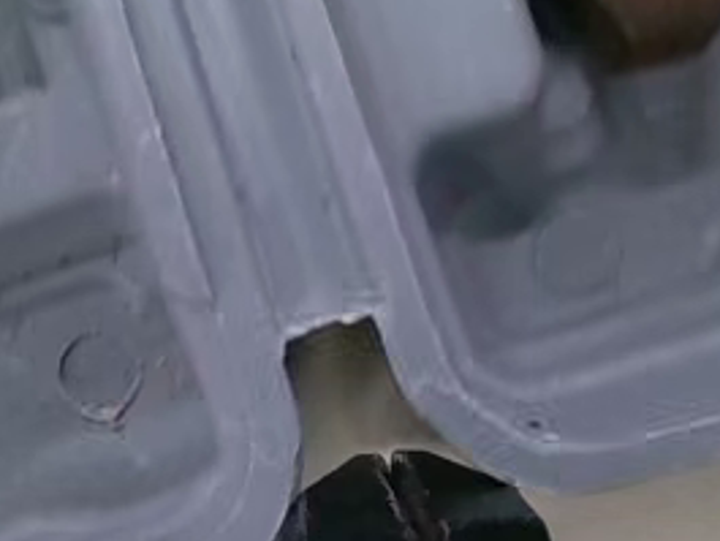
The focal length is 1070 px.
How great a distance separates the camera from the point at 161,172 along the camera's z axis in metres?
0.089

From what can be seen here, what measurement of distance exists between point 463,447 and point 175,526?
0.024 metres

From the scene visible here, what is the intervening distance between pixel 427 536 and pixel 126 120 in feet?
0.139

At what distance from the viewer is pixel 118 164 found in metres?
0.090

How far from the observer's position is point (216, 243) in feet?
0.287

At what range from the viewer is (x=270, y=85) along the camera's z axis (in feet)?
0.296

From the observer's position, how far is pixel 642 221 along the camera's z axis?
9.7 centimetres

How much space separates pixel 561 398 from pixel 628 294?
0.046 feet

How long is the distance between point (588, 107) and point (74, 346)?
0.168 feet

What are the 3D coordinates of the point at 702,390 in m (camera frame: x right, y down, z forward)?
(0.027, 0.010, 0.086)

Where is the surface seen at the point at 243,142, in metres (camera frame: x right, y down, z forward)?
(-0.010, -0.010, 0.089)

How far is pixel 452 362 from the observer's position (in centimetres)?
8.6

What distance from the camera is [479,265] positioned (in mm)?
94

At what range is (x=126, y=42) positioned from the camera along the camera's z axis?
91 mm

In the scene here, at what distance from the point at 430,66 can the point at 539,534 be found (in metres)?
0.041

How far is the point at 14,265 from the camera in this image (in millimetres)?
98

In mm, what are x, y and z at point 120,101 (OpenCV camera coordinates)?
(-20, -14, 90)
